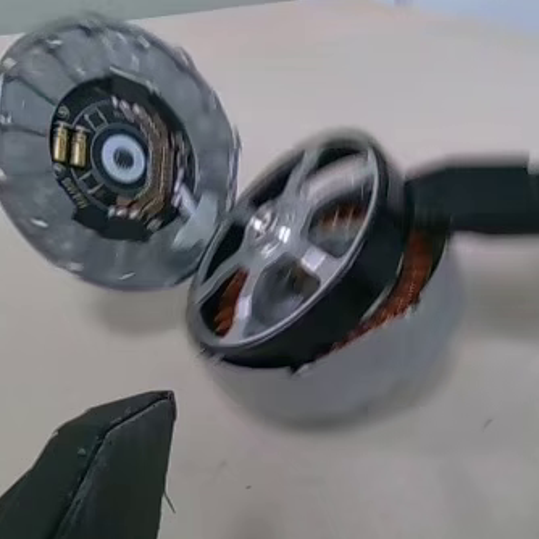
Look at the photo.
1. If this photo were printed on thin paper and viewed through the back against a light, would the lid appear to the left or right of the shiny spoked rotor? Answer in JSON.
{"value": "right"}
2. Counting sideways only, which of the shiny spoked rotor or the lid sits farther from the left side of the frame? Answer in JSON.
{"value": "the shiny spoked rotor"}
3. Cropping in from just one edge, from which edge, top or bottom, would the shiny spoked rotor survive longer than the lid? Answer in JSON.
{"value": "top"}
